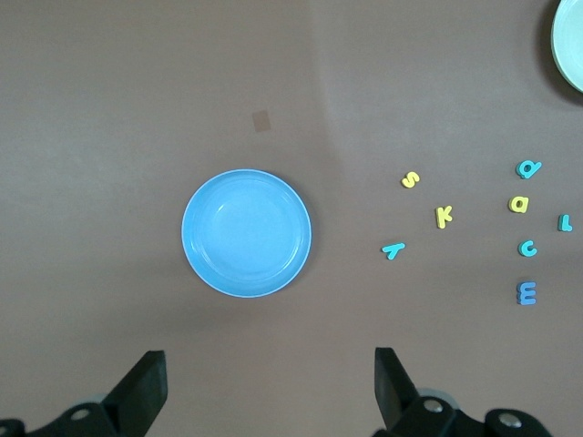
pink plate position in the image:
pink plate not found
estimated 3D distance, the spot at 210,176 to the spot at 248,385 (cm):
35
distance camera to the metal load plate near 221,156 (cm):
no metal load plate in view
